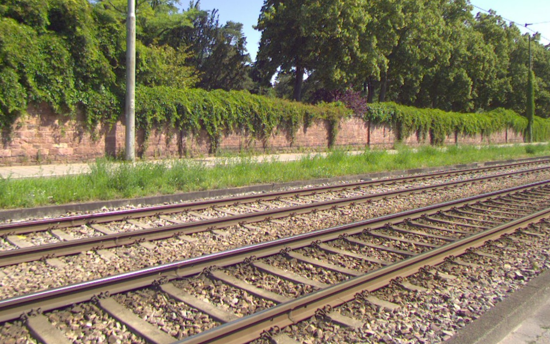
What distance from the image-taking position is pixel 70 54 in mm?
13361

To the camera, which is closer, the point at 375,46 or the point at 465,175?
the point at 465,175

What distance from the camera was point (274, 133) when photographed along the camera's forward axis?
21982 millimetres

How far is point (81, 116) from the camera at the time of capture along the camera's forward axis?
14068 millimetres

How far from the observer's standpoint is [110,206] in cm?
818

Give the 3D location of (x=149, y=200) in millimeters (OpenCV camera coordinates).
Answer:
(-2468, 550, 8817)

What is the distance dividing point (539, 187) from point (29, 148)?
1456 centimetres

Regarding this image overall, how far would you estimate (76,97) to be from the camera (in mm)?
13682

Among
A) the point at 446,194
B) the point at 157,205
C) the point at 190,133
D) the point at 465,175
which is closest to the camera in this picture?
the point at 157,205

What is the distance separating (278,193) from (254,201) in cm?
98

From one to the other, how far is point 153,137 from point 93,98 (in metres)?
2.84

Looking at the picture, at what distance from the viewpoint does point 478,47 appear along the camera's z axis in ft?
144

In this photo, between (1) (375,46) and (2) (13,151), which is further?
(1) (375,46)

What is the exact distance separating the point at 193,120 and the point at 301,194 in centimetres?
808

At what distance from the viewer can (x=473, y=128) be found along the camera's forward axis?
43.0 m

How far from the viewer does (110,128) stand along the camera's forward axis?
1448cm

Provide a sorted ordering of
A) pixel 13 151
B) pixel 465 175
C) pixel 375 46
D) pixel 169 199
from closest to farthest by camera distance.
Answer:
pixel 169 199 < pixel 13 151 < pixel 465 175 < pixel 375 46

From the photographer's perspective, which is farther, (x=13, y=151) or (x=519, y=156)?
(x=519, y=156)

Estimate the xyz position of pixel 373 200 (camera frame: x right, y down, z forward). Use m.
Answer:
(2.08, 0.58, 10.29)

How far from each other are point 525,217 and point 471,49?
41387mm

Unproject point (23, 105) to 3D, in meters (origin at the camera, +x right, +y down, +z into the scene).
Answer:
(-7.54, -1.90, 12.76)

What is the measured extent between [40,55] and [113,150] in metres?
3.63

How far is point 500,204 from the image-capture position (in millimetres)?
10464
